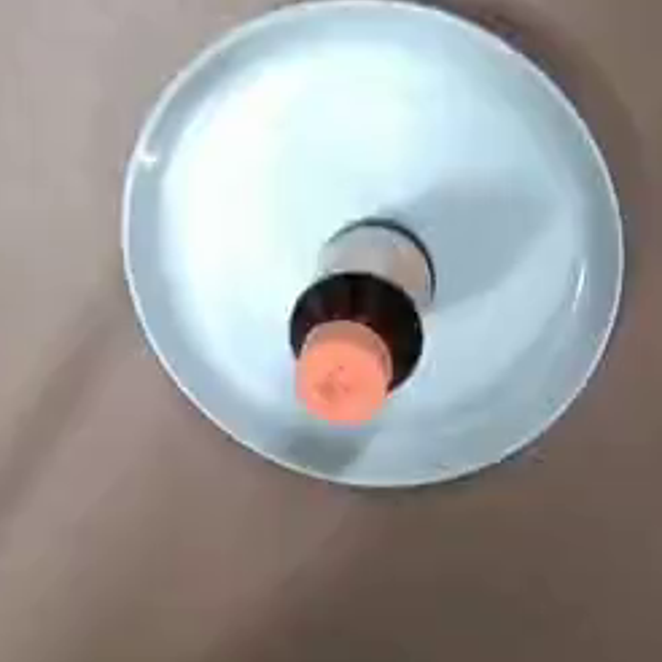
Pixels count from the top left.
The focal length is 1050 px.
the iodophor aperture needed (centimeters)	4.2
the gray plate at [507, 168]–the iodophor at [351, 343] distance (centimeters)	10.7
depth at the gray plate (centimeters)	37.6
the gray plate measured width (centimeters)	18.3
